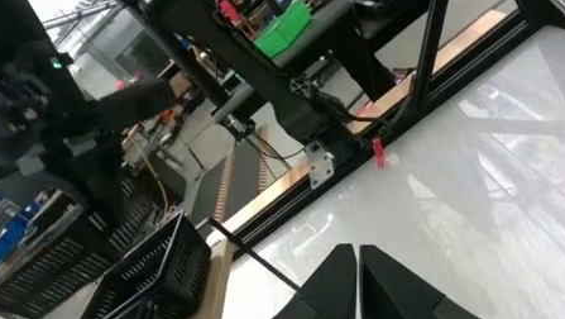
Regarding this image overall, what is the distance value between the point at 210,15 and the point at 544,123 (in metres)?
0.453

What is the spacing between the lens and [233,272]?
31.30 inches

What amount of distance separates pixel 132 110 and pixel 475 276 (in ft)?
1.233

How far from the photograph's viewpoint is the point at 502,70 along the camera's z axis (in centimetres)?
64.8

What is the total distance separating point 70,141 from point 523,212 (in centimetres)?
44.9

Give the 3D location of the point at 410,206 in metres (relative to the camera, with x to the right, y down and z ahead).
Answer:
(0.183, 0.068, 0.568)

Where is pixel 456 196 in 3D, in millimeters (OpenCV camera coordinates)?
(229, 49, 516)

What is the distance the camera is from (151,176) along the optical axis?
4126 millimetres

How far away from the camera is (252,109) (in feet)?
3.768

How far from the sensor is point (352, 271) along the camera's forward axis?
84 millimetres

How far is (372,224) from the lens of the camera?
23.63 inches

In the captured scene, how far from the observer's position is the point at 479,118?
0.600 meters

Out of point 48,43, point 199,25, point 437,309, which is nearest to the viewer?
point 437,309

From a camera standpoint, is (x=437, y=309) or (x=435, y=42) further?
(x=435, y=42)

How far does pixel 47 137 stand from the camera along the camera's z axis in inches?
13.16

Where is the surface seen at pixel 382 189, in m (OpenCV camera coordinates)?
(0.162, 0.048, 0.648)

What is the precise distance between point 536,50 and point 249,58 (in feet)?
1.470

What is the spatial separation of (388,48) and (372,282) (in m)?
1.102

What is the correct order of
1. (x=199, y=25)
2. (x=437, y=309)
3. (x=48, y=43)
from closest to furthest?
(x=437, y=309)
(x=48, y=43)
(x=199, y=25)

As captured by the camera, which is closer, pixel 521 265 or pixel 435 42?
pixel 521 265

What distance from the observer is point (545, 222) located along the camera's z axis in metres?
0.397

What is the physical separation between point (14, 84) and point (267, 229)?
0.543 metres
